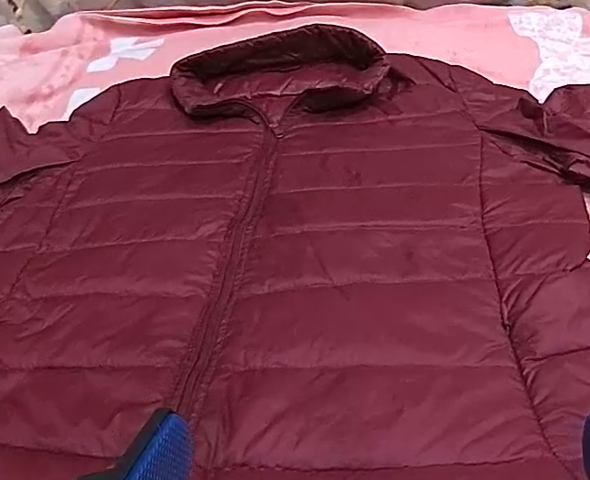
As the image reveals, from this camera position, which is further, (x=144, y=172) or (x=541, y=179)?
(x=144, y=172)

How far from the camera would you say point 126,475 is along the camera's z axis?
0.300 feet

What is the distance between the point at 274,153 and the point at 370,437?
30.6 centimetres

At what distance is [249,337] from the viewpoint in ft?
1.04

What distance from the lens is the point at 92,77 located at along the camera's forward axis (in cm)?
70.2

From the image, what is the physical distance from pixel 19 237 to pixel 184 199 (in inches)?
5.90

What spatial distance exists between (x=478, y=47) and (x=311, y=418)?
0.55 metres

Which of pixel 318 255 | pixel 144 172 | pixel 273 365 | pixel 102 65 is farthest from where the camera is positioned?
pixel 102 65

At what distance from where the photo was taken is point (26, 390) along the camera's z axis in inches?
11.82

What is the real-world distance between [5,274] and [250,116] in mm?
282

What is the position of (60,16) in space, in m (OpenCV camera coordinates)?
(-0.376, -0.344, 0.783)

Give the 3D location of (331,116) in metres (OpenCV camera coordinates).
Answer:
(0.033, -0.118, 0.536)

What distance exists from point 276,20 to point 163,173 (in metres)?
0.37

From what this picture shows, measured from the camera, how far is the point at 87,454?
0.26m

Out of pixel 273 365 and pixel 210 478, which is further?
pixel 273 365

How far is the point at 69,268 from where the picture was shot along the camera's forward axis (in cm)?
39.7

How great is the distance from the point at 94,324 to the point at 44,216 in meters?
0.17

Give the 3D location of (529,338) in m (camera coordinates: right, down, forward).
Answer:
(0.128, 0.054, 0.290)

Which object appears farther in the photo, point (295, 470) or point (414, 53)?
point (414, 53)

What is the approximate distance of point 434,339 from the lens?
0.978ft

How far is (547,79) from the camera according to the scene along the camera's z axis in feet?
1.89

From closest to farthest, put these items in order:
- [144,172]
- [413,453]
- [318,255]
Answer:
[413,453], [318,255], [144,172]

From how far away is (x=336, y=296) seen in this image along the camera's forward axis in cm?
33.6
